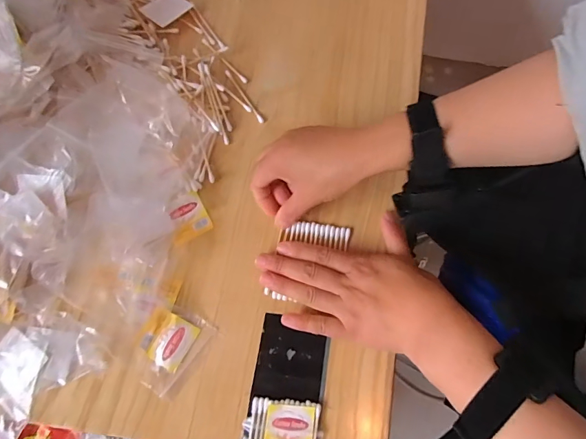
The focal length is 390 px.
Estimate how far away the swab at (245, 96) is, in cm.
40.3
